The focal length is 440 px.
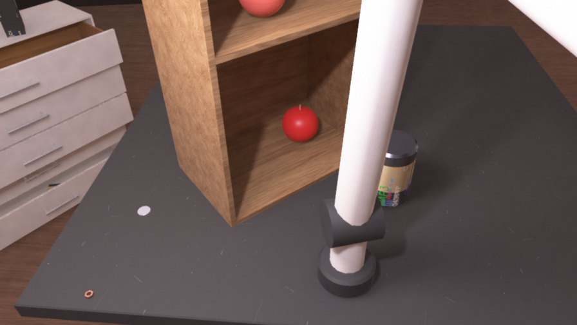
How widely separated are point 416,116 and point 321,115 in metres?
0.206

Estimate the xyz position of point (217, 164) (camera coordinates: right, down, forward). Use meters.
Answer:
(-0.103, 0.003, 0.636)

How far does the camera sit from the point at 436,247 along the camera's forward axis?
66.2cm

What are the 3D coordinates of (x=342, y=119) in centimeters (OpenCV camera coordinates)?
(10.6, -8.3, 85.6)

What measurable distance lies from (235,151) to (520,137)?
0.561 metres

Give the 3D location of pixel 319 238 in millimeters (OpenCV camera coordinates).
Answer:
(48, 117, 679)

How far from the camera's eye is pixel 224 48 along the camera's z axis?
0.540 metres

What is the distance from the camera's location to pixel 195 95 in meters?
0.597

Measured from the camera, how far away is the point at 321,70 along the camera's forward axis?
0.851 metres

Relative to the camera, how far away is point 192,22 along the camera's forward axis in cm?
51.0

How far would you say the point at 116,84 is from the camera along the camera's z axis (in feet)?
5.613

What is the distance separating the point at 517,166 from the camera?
2.636 ft

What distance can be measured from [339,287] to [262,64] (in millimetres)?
431

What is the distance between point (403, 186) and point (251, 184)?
0.255 meters

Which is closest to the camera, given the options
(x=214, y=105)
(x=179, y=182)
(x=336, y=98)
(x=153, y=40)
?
(x=214, y=105)

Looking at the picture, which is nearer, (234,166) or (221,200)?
(221,200)

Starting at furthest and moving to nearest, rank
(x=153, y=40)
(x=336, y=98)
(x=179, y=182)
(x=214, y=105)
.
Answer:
(x=336, y=98) → (x=179, y=182) → (x=153, y=40) → (x=214, y=105)

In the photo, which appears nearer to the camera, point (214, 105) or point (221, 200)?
point (214, 105)

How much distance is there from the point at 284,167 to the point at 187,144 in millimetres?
181

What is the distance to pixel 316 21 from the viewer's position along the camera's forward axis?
23.61 inches

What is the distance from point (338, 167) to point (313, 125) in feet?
0.309

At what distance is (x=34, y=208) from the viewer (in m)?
1.715

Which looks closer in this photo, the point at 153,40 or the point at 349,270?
the point at 349,270
